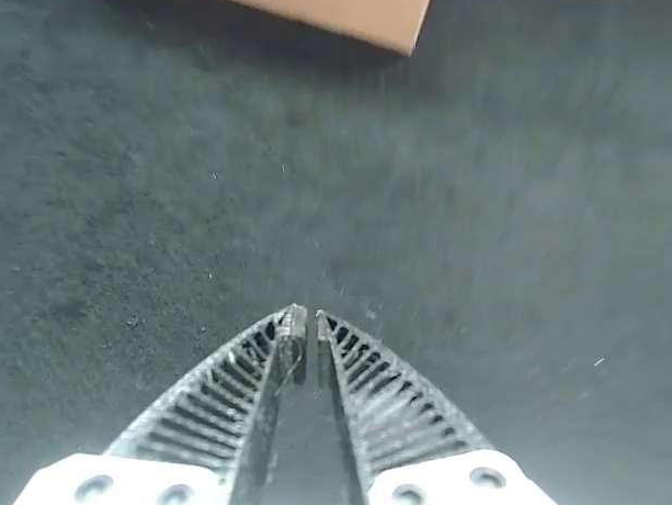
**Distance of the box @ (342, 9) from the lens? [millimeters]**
approx. 216 mm

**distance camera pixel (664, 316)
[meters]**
approx. 0.206 m

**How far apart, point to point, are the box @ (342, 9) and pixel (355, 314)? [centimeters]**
approx. 13.2 cm

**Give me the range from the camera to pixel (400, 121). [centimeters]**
approx. 22.6 cm

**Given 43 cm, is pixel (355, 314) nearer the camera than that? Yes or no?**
yes

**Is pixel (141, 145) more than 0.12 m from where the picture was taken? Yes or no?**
yes

